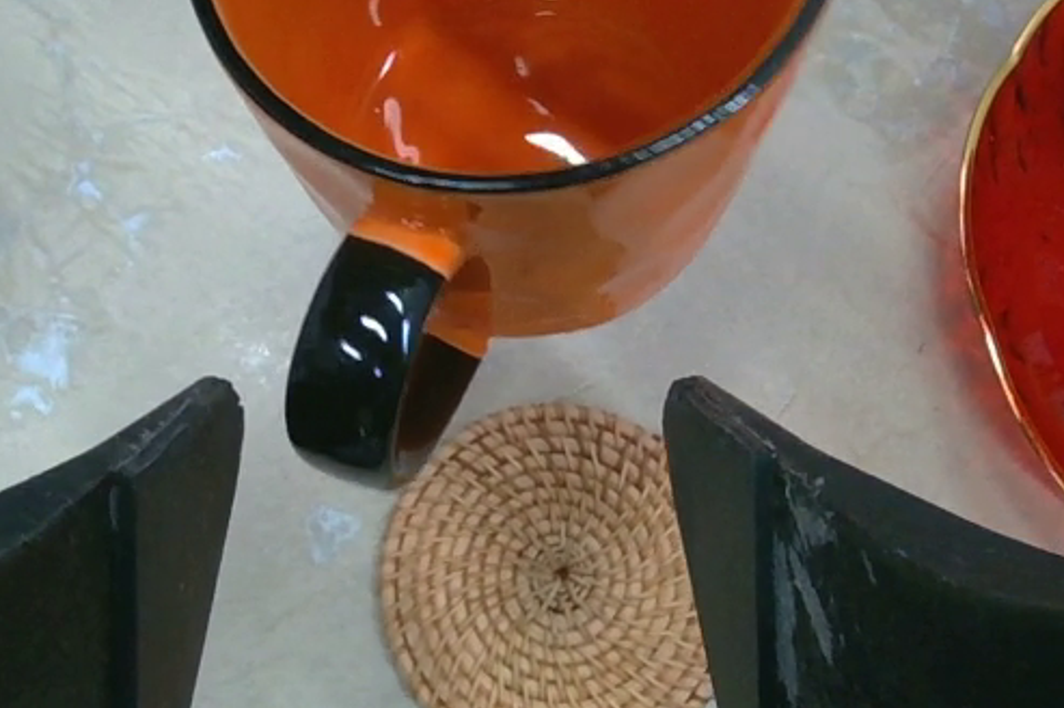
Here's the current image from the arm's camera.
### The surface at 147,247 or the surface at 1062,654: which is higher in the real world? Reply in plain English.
It's the surface at 1062,654.

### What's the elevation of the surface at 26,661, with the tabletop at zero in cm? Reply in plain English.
It's 21.3 cm up.

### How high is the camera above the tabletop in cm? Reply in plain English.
The camera is at 29.6 cm.

